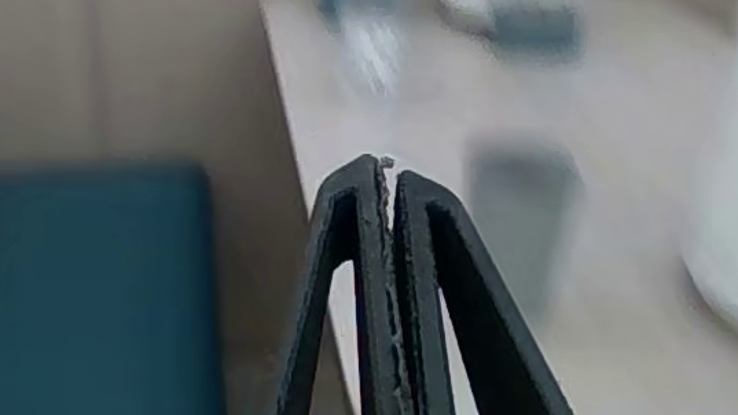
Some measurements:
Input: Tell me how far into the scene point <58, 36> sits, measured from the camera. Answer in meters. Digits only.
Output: 1.53
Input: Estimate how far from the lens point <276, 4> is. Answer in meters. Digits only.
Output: 1.45
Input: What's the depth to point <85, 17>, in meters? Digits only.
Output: 1.52
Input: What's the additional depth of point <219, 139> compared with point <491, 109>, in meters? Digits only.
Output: 0.64
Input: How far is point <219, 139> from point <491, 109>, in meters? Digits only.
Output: 0.77
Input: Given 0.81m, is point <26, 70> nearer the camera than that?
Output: nope
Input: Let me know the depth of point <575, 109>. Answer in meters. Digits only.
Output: 1.05
